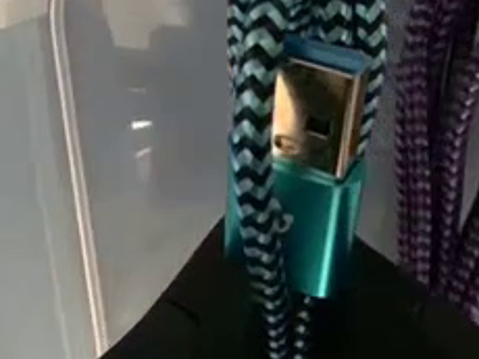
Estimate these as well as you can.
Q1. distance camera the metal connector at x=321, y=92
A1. Approx. 7.8 cm.

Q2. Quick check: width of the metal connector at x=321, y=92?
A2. Approx. 1.0 cm.

